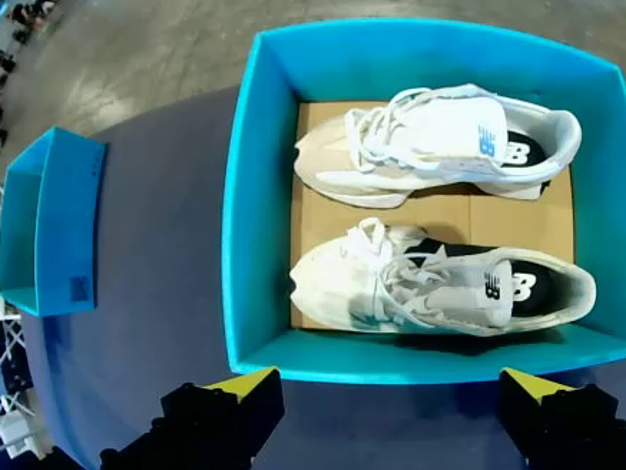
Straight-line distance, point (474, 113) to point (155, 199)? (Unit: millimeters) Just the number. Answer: 435
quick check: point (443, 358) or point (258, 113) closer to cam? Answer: point (443, 358)
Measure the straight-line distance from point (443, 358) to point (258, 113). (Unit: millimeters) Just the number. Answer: 267
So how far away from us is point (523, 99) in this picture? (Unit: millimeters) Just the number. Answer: 265
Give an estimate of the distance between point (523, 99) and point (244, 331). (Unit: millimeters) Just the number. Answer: 382
